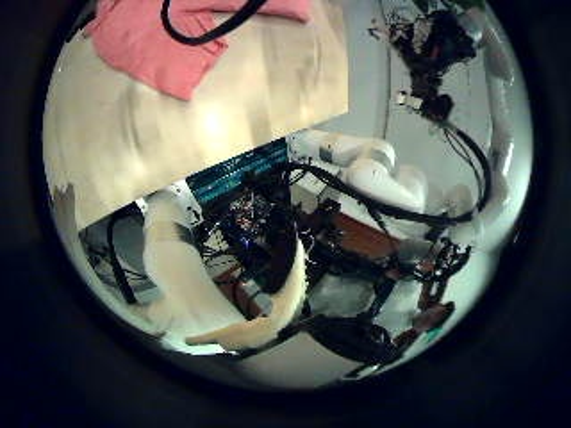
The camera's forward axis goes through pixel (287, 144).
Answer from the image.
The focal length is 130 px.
Is point x=213, y=216 at a shallower depth than point x=250, y=93?

no

How far does the camera sit from point x=272, y=214, in centimetres?

Estimated at 57.5 cm.

Quick one: point x=266, y=88 nearer the lens than point x=227, y=238?

yes

What's the depth to point x=181, y=213, in centimetres?

About 19.8 cm from the camera.

what is distance of point x=257, y=127 to the camera
(in centimetres)

Its depth is about 32.5 cm.

Q: distance between point x=272, y=214 and point x=257, y=127, in centimetres?

I get 44.2 cm.

dist point x=227, y=238 to point x=181, y=213, in centimetres?

My estimate is 36.6 cm.

